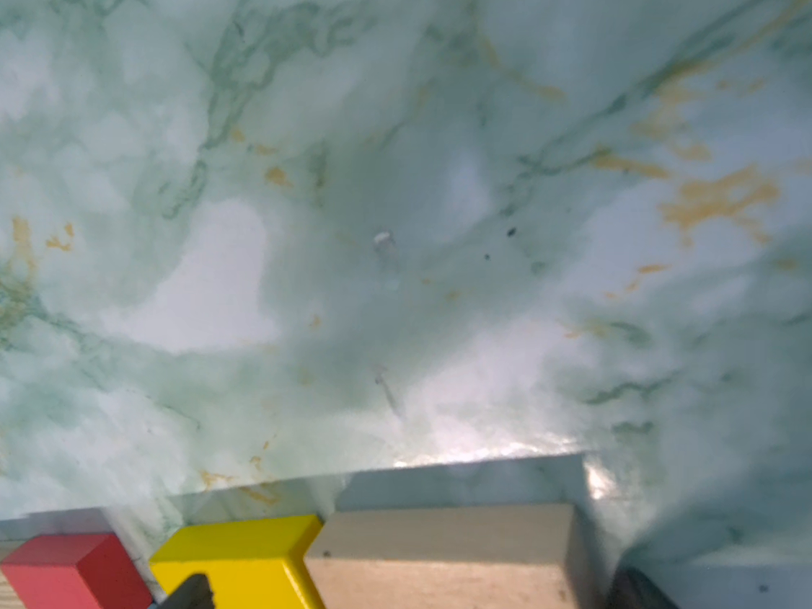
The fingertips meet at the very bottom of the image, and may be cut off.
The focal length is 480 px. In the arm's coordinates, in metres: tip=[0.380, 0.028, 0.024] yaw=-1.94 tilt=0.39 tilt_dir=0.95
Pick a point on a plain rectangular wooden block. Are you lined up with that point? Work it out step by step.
Plain rectangular wooden block: at (464, 591)
Spot straight below the gripper: (409, 589)
Error right in the picture: about 0.011 m
Error up in the picture: about 0.004 m
Picture right, in the arm's axes = (cos(yaw), sin(yaw)) = (cos(-1.94), sin(-1.94)) = (-0.361, -0.933)
Picture up, in the arm's axes = (-sin(yaw), cos(yaw)) = (0.933, -0.361)
Move = error right * picture right + error up * picture up = 0.011 * (-0.361, -0.933) + 0.004 * (0.933, -0.361) = (0.000, -0.012) m
Target = tip + move = (0.380, 0.028) + (0.000, -0.012) = (0.380, 0.016) m
Distance to move = sqrt(0.000^2 + (-0.012)^2) = 0.012 m
Lined up (within 0.02 m)? 0.012 < 0.02, so yes
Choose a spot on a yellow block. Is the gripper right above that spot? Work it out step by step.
Yellow block: at (247, 555)
Spot straight below the gripper: (409, 589)
Error right in the picture: about -0.043 m
Error up in the picture: about -0.010 m (as if seen from straight overhead; perspective puts the point's pixel above the landing spot)
Picture right, in the arm's axes = (cos(yaw), sin(yaw)) = (cos(-1.94), sin(-1.94)) = (-0.361, -0.933)
Picture up, in the arm's axes = (-sin(yaw), cos(yaw)) = (0.933, -0.361)
Move = error right * picture right + error up * picture up = -0.043 * (-0.361, -0.933) + (-0.010) * (0.933, -0.361) = (0.006, 0.044) m
Target = tip + move = (0.380, 0.028) + (0.006, 0.044) = (0.386, 0.072) m
Distance to move = sqrt(0.006^2 + 0.044^2) = 0.044 m
Lined up (within 0.02 m)? 0.044 >= 0.02, so no
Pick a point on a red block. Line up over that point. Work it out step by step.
Red block: at (74, 579)
Spot straight below the gripper: (409, 589)
Error right in the picture: about -0.122 m
Error up in the picture: about -0.051 m (as if seen from straight overhead; perspective puts the point's pixel above the landing spot)
Picture right, in the arm's axes = (cos(yaw), sin(yaw)) = (cos(-1.94), sin(-1.94)) = (-0.361, -0.933)
Picture up, in the arm's axes = (-sin(yaw), cos(yaw)) = (0.933, -0.361)
Move = error right * picture right + error up * picture up = -0.122 * (-0.361, -0.933) + (-0.051) * (0.933, -0.361) = (-0.004, 0.132) m
Target = tip + move = (0.380, 0.028) + (-0.004, 0.132) = (0.376, 0.160) m
Distance to move = sqrt((-0.004)^2 + 0.132^2) = 0.132 m
Lined up already (within 0.02 m)? 0.132 >= 0.02, so no
